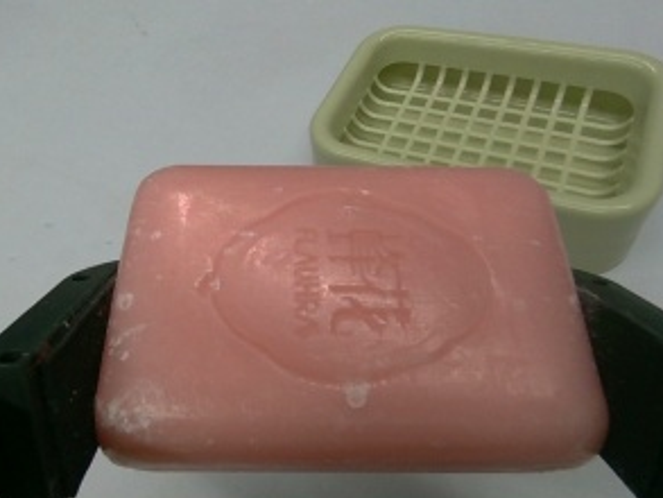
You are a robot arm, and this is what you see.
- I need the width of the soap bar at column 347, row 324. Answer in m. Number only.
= 0.05
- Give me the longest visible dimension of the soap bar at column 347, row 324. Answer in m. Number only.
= 0.07
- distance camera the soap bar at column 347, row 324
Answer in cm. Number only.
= 7
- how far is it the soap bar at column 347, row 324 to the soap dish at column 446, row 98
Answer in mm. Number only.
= 175
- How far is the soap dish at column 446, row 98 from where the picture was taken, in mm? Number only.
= 215
